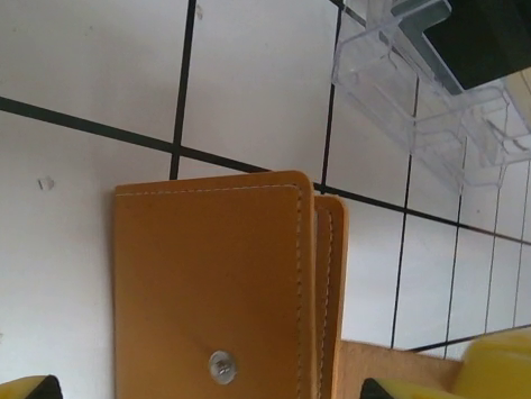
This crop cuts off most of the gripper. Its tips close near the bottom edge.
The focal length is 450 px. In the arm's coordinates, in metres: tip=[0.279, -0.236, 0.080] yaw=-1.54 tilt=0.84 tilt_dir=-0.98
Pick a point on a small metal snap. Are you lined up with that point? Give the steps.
Small metal snap: at (222, 365)
Where the gripper would land if lowered straight down: (62, 331)
Gap right in the picture ≈ 0.025 m
Gap up in the picture ≈ -0.004 m
Picture right, in the arm's axes = (cos(yaw), sin(yaw)) = (cos(-1.54), sin(-1.54)) = (0.031, -1.000)
Picture up, in the arm's axes = (-sin(yaw), cos(yaw)) = (1.000, 0.031)
Move = gap right * picture right + gap up * picture up = 0.025 * (0.031, -1.000) + (-0.004) * (1.000, 0.031) = (-0.003, -0.025) m
Goal = tip + move = (0.279, -0.236) + (-0.003, -0.025) = (0.276, -0.261) m
Length of the move = sqrt((-0.003)^2 + (-0.025)^2) = 0.025 m
Lined up (within 0.02 m)? 0.025 >= 0.02, so no
